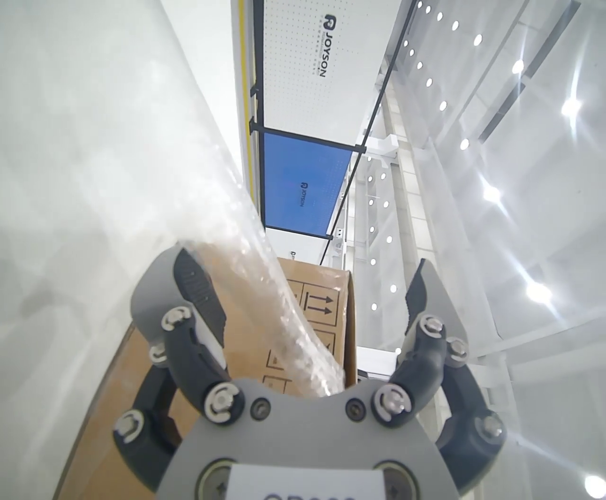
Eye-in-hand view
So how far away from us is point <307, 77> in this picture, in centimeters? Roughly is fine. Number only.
187
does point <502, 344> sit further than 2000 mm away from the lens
Yes.
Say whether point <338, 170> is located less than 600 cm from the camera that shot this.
Yes.
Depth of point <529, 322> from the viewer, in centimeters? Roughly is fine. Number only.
348
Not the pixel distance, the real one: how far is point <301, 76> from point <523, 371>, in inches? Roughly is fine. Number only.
211
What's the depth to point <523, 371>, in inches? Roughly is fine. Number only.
138
